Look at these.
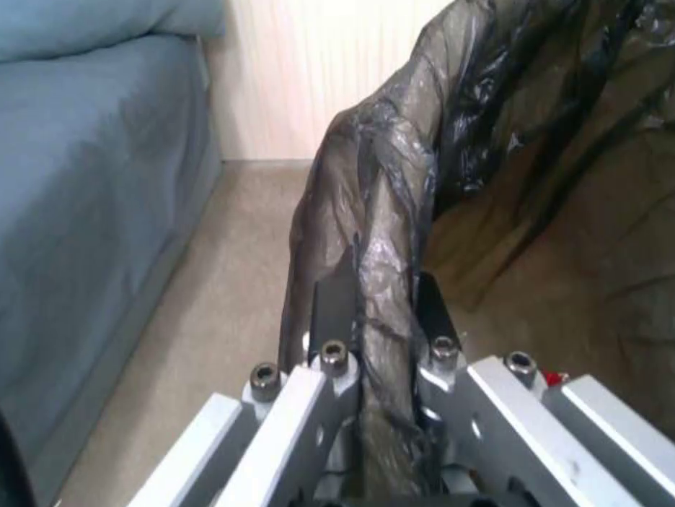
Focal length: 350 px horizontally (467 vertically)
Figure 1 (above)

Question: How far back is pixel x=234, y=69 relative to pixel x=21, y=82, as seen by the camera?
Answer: about 0.252 m

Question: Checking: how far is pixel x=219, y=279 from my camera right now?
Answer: about 0.724 m

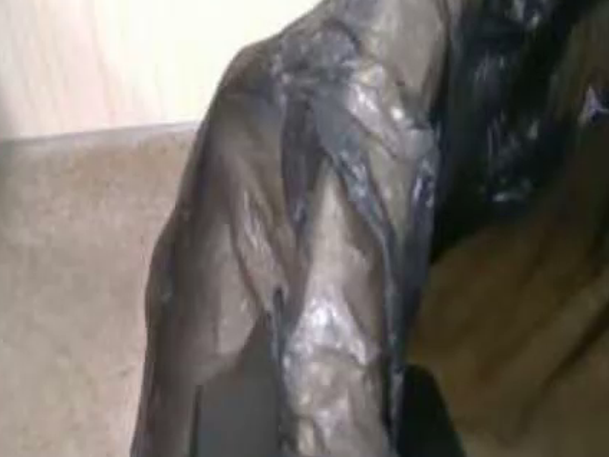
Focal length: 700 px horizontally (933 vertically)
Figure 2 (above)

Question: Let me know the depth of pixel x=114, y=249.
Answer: about 0.778 m

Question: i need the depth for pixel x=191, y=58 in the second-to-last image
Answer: about 0.713 m

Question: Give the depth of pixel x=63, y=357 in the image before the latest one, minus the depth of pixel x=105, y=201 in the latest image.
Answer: -0.396 m

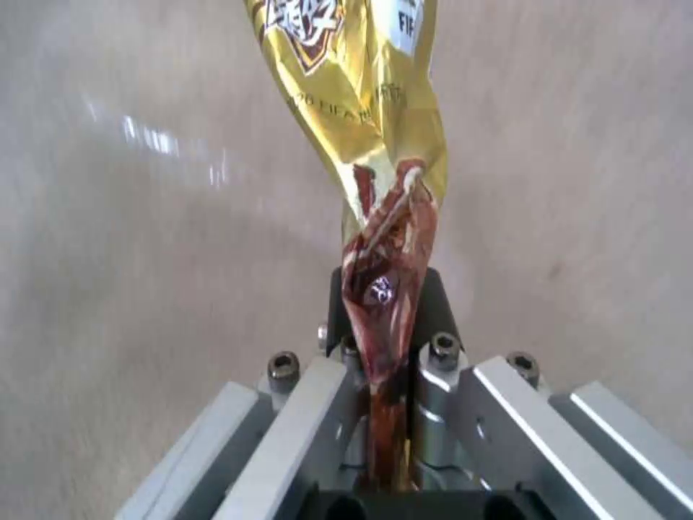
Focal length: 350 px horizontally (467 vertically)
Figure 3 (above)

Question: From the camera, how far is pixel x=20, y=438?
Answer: about 0.322 m

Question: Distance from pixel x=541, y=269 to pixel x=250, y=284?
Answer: about 0.278 m

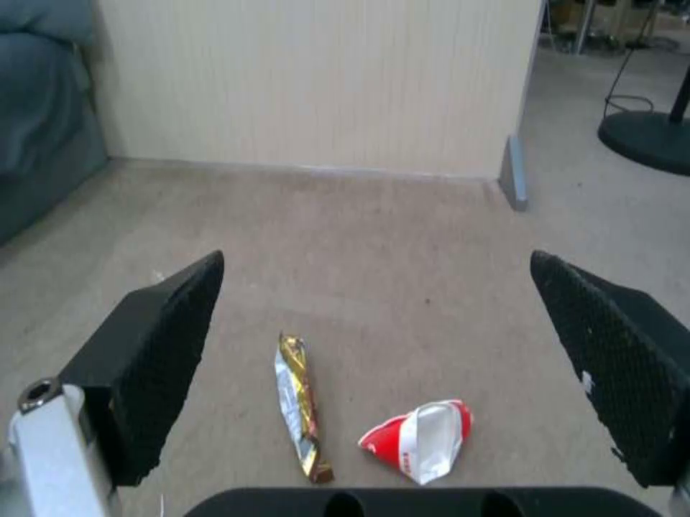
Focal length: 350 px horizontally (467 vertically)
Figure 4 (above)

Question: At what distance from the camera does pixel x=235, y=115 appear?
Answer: about 1.052 m

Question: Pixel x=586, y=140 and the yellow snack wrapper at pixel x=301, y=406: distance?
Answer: about 1.355 m

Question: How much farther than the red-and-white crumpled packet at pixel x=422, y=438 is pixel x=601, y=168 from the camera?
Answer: about 0.682 m

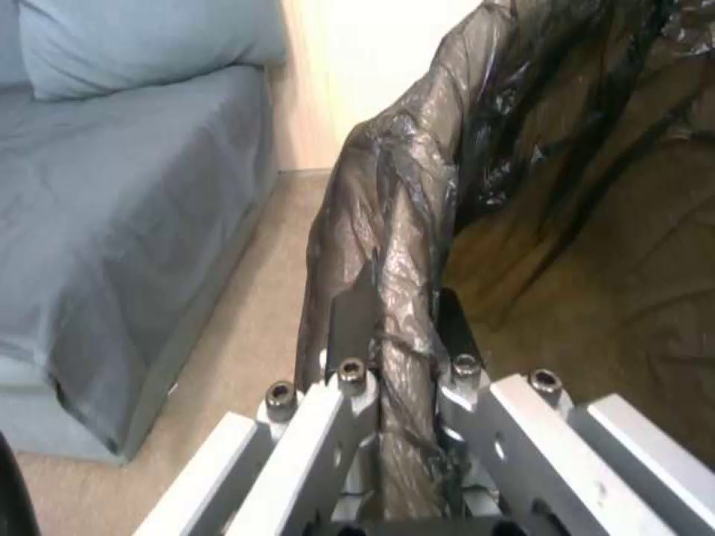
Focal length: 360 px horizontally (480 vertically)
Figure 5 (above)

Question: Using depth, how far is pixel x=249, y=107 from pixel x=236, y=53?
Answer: about 0.111 m

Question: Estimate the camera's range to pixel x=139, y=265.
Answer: about 0.539 m

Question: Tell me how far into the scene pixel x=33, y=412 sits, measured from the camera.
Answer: about 0.526 m

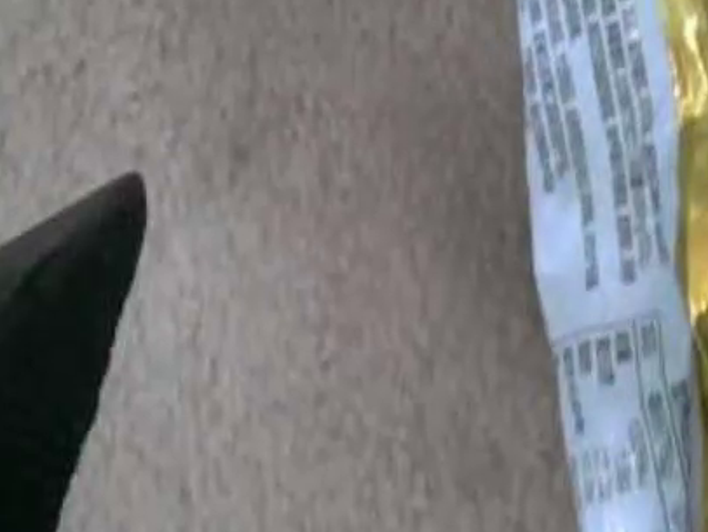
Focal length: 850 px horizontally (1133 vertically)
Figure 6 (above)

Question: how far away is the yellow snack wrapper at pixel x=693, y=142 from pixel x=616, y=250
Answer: about 0.019 m

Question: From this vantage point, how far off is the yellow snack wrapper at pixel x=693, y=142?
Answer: about 0.130 m

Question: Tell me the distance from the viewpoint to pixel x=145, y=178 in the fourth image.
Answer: about 1.034 m

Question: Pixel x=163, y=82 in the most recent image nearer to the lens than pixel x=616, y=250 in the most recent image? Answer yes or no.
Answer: no

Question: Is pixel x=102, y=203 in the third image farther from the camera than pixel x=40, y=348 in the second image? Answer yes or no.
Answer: no

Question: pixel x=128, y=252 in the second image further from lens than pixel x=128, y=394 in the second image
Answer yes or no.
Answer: yes

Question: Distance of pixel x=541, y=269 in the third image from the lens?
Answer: about 0.322 m

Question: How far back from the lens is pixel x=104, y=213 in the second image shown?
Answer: about 0.815 m

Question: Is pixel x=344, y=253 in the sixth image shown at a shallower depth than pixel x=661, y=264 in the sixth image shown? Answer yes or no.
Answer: no

